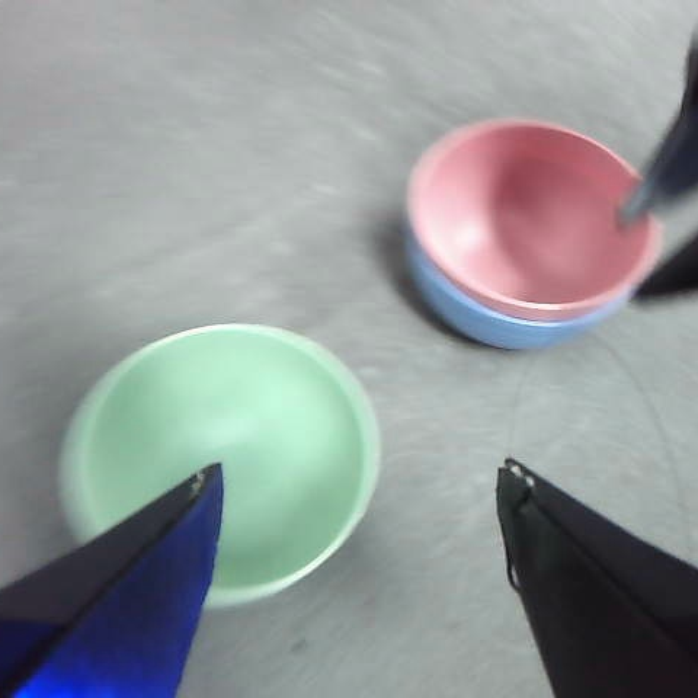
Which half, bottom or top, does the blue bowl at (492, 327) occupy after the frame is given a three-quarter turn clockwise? Top
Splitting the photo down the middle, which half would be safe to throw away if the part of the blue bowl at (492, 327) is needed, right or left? Left
